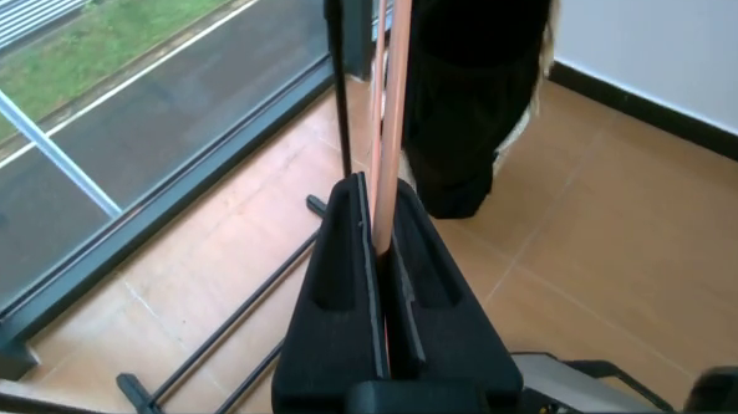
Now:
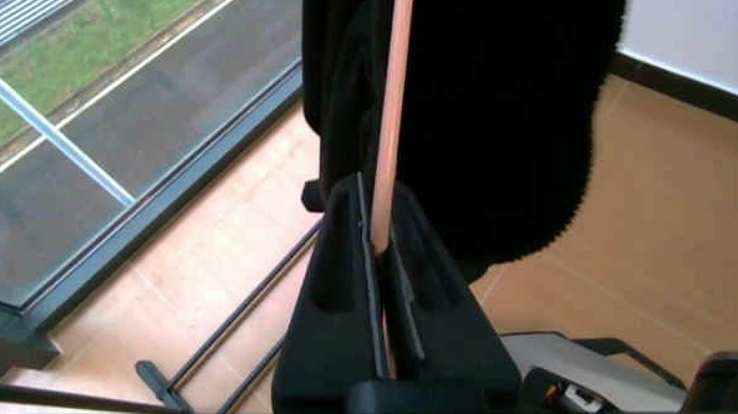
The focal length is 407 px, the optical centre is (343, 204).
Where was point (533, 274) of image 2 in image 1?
[522, 294]
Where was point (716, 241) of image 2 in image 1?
[701, 265]
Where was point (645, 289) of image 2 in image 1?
[632, 311]
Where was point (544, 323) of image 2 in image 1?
[533, 344]
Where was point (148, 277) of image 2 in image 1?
[135, 288]
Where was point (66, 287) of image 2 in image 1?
[49, 297]
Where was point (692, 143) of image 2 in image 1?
[677, 168]
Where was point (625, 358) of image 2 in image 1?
[615, 381]
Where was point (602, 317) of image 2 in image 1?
[590, 339]
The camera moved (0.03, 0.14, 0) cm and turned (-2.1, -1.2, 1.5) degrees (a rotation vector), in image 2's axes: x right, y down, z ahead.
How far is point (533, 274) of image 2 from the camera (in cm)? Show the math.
Same point in image 1: (522, 294)
Lens distortion: small
Without the rotation = (522, 294) rotated by (2.1, 1.2, -1.5) degrees = (533, 274)
Parallax in x = 533 - 533 = 0 px, too small to triangulate
Depth ≈ 110.7 cm
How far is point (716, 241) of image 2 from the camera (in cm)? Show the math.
Same point in image 1: (701, 265)
Lens distortion: small
Without the rotation = (701, 265) rotated by (2.1, 1.2, -1.5) degrees = (716, 241)
Parallax in x = 716 - 716 = 0 px, too small to triangulate
Depth ≈ 108.4 cm
